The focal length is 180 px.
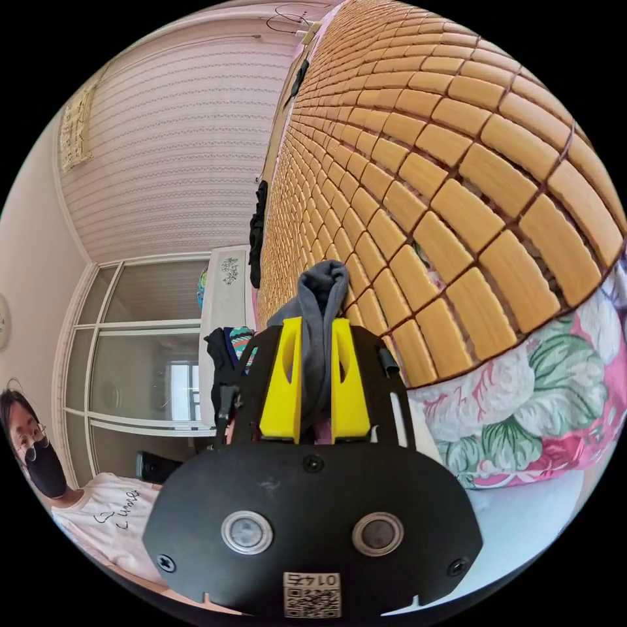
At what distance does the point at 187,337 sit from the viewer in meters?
1.662

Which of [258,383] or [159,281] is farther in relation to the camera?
[159,281]

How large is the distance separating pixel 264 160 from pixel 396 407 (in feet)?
6.656

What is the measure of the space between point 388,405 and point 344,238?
0.173 meters

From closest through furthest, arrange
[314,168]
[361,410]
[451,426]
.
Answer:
[361,410] < [451,426] < [314,168]

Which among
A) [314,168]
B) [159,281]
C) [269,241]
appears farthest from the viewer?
[159,281]

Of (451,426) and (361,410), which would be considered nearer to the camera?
(361,410)

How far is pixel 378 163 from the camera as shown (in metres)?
0.120

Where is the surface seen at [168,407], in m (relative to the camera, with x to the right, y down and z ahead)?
(-1.405, 0.872, 1.348)

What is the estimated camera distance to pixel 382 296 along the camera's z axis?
0.141 m

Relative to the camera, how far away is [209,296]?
1748 mm

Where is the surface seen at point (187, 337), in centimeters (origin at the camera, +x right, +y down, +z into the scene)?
(-130.9, 20.1, 165.9)

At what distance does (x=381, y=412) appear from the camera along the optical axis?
0.205ft

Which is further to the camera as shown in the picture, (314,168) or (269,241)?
(269,241)

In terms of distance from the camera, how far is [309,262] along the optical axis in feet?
0.942

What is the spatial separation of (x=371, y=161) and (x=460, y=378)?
187 mm

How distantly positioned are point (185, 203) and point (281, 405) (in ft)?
7.610

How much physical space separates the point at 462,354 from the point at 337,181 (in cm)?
22.5

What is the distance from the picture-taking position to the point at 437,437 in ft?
0.301

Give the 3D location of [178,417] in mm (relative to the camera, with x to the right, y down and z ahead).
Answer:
(-1272, 934, 1327)

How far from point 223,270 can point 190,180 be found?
41.90 inches

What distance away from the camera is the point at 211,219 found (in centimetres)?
174.6

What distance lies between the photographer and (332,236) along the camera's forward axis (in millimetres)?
212
